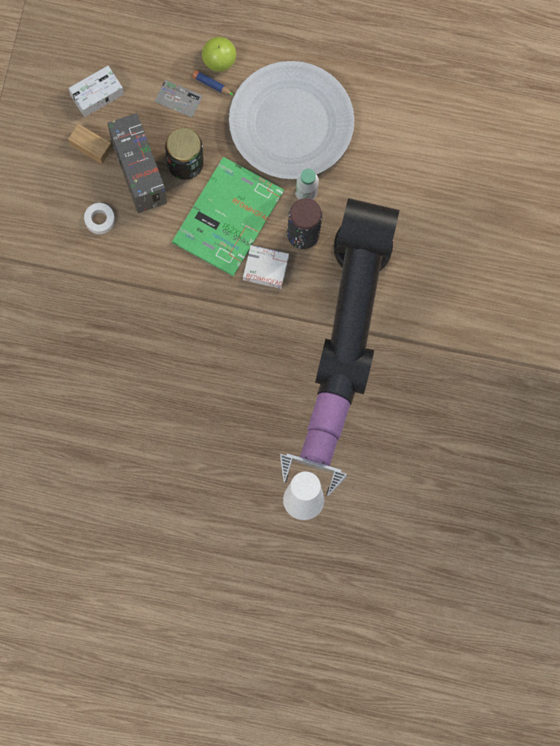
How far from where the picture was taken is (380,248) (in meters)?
3.08

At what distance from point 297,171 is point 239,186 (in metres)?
0.12

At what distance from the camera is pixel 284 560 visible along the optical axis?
395.2cm

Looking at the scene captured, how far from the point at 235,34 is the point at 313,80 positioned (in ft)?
2.76

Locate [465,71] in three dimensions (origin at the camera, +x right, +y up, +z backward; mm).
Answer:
(473, 768, -4241)

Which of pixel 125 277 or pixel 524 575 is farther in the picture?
pixel 524 575

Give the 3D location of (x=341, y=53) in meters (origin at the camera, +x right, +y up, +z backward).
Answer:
(0.157, 0.815, -4.243)

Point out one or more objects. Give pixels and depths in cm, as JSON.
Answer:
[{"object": "card", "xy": [179, 98], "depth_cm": 346.3}]

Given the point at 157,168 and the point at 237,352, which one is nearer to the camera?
the point at 157,168

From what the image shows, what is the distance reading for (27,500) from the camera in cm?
396.8

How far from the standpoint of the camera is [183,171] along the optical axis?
337.0 cm

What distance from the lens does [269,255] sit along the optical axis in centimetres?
336.6

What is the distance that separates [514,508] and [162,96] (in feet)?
4.33

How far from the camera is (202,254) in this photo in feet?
11.09

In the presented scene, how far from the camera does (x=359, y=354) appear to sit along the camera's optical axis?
3217 millimetres

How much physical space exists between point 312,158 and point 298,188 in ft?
0.34

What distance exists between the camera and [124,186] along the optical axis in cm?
341.8

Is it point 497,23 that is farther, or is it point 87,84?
point 497,23
